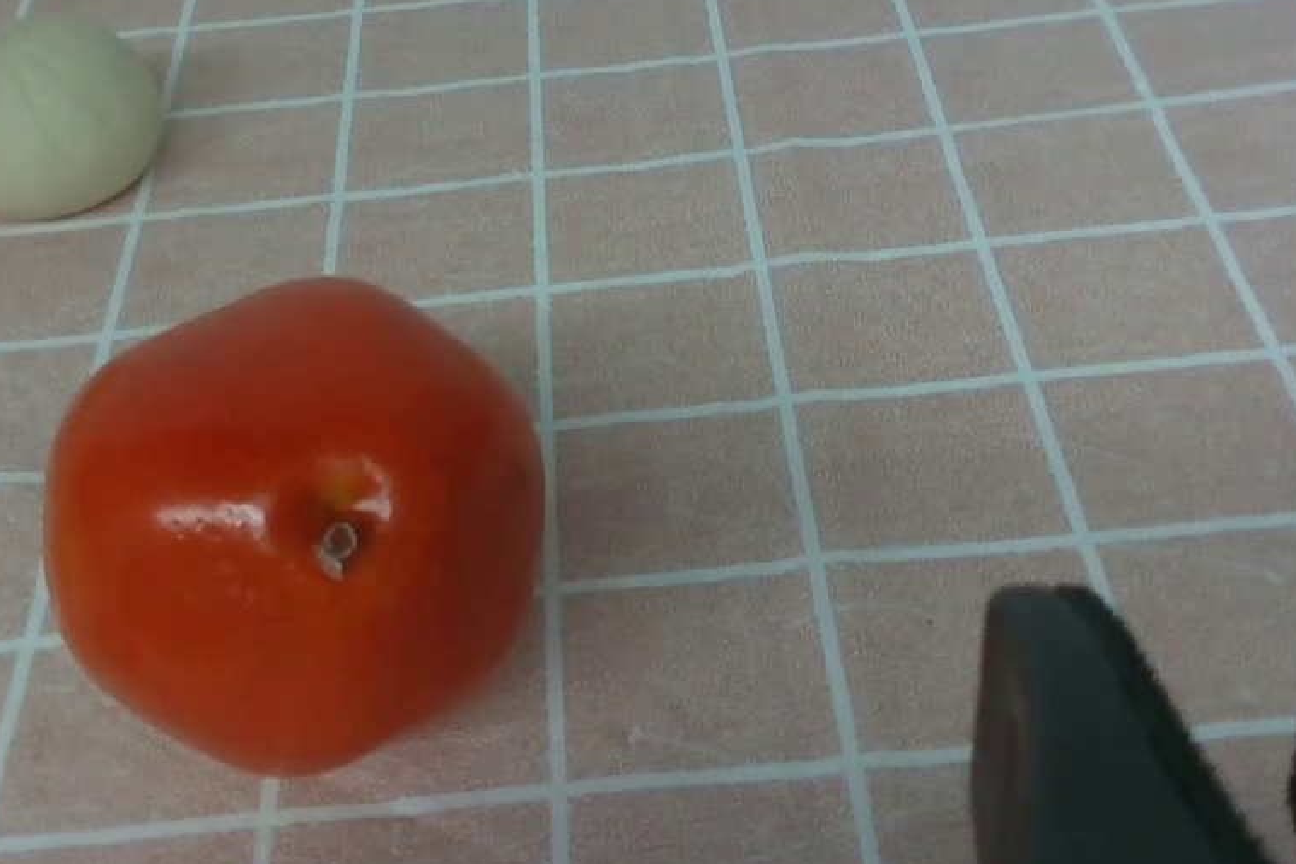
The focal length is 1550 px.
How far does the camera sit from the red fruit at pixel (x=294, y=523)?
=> 8.6 inches.
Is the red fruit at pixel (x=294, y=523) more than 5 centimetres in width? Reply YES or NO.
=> YES.
